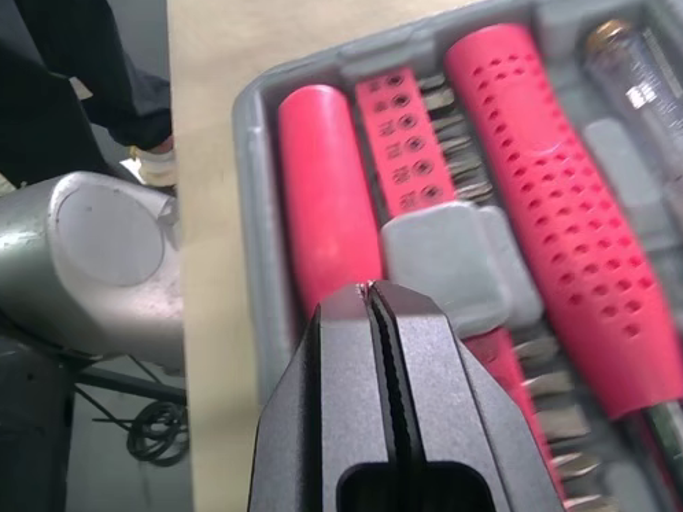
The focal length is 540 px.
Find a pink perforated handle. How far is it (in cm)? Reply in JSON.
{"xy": [605, 302], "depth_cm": 10.7}
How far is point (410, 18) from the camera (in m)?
0.180
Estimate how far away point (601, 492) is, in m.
0.097
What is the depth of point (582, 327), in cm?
10.8
